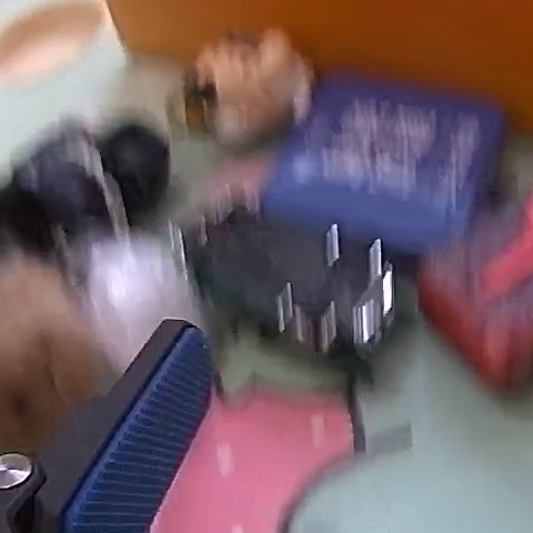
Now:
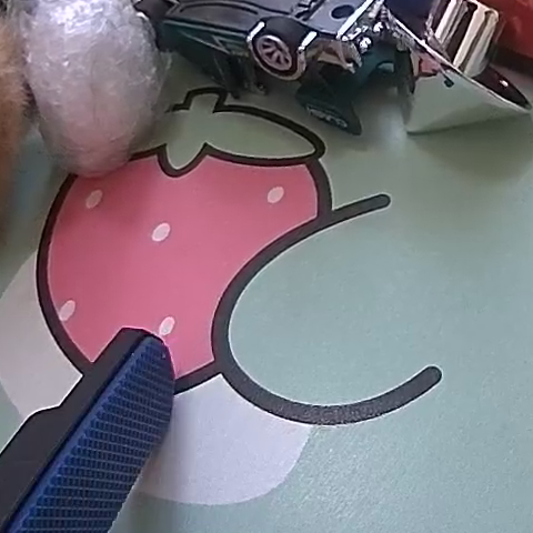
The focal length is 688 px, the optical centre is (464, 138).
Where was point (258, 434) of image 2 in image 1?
out of view
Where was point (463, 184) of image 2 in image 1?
[471, 419]
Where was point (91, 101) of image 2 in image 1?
hidden
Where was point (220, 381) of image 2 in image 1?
out of view
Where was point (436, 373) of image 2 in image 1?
out of view
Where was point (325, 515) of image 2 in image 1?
out of view
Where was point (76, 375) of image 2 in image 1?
out of view
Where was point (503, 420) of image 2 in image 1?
out of view
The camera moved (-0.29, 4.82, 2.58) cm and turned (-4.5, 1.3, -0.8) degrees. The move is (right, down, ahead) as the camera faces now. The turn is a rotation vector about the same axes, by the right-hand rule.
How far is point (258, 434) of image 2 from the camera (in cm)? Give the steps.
Match in image 1: out of view, so can't triangulate
Depth ≈ 10.6 cm
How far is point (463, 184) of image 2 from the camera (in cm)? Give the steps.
Match in image 1: (471, 419)
Lens distortion: too large to triangulate
Depth ≈ 14.4 cm
